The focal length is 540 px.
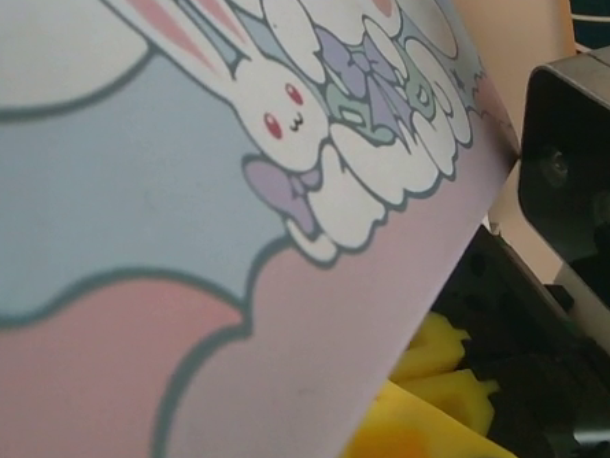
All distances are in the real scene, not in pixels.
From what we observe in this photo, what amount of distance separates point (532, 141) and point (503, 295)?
0.046m

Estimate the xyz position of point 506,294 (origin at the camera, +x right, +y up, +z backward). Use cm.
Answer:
(5.4, -1.7, -14.7)

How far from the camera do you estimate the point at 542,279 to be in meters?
0.700

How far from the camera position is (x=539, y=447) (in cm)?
10.8

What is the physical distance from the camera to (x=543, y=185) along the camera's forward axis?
121 millimetres

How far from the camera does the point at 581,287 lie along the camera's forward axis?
0.474ft

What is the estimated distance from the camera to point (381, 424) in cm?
7.4

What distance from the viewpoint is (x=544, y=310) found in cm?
14.2

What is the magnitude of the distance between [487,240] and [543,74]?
6.2cm

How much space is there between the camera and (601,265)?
10.9cm

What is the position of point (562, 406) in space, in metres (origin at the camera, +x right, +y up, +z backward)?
(0.054, -0.037, -0.116)

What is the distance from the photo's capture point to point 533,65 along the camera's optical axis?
609mm

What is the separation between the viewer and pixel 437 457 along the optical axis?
0.068 m

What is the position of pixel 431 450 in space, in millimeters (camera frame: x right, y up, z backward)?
(16, -28, -70)
